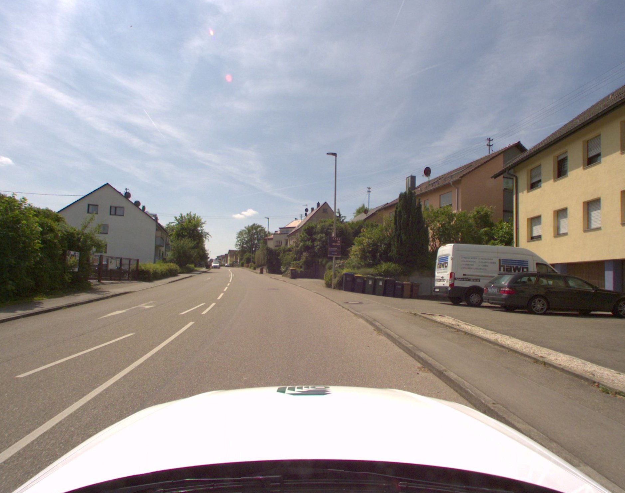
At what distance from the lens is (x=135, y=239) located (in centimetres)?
4444

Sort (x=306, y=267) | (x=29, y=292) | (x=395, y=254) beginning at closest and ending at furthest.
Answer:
(x=29, y=292), (x=395, y=254), (x=306, y=267)

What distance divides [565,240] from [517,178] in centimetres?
527

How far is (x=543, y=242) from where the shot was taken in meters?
17.5

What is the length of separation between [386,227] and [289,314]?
511 inches

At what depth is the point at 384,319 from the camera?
28.1 feet

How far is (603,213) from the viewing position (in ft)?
46.0

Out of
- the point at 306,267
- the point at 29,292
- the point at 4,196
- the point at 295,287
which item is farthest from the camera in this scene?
the point at 306,267

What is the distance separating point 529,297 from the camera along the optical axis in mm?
11481

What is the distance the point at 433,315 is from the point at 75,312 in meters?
12.1

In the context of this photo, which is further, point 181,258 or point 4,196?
point 181,258

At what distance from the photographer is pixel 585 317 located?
11.3 m

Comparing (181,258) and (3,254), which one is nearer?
(3,254)

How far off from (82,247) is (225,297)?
8.33 m

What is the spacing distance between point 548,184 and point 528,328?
42.6 feet

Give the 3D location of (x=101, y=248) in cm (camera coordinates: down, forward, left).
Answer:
(11, 1751, 1183)

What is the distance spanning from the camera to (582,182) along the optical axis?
15.2 m

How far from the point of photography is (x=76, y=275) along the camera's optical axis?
16199 millimetres

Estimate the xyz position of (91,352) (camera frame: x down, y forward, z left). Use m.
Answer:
(1.98, 5.81, 4.19)

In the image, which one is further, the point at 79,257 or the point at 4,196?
the point at 79,257

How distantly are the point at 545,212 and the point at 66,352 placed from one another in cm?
2072

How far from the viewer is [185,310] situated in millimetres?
11530

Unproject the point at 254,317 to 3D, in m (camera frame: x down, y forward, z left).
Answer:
(2.16, 9.73, 1.80)
